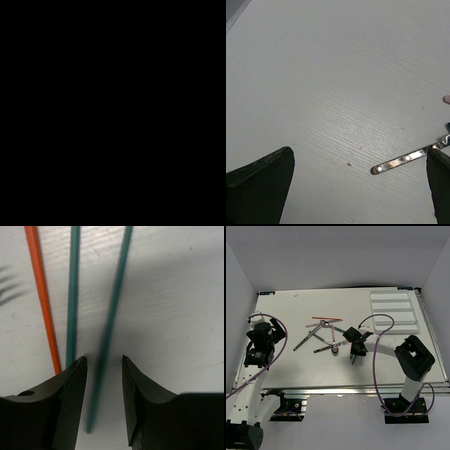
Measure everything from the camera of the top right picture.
Distance, please: fingertips to the knife seen at [400, 161]. Tell me briefly. -> My estimate: 22.7 cm.
